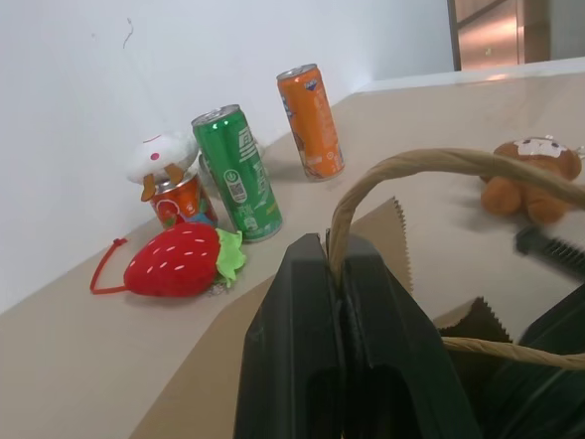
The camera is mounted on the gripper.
Q1. how far away is point column 258, row 163 from the camera in this shot
Report lengths in centimeters. Answer in a sentence.
A1. Measured from the camera, point column 258, row 163 is 40.6 cm away.

Q2. camera to point column 64, row 302 distance pls
Report lengths in centimeters. Answer in a sentence.
A2. The camera is separated from point column 64, row 302 by 44.4 cm.

Q3. Please give distance of point column 227, row 119 from point column 64, row 302. Report lengths in centimeters. Answer in a sentence.
A3. The actual distance between point column 227, row 119 and point column 64, row 302 is close to 28.2 cm.

Q4. Given 20 cm, is point column 148, row 259 nearer the camera than that?
A4. no

